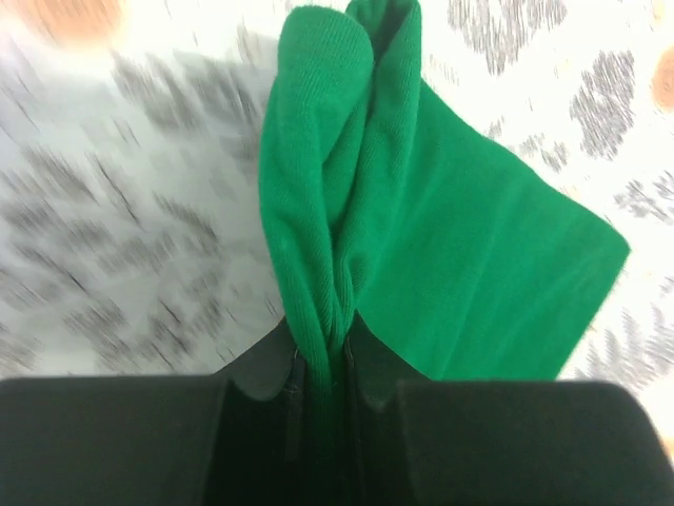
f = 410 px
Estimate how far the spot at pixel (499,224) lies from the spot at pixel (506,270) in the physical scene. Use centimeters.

2.9 cm.

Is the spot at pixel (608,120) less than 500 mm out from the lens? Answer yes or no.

Yes.

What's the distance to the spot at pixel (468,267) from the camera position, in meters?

0.197 m.

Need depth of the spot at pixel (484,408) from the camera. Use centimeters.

3.2 cm.

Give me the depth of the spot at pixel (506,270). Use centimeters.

22.0 cm.

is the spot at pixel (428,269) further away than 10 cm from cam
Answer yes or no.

Yes.

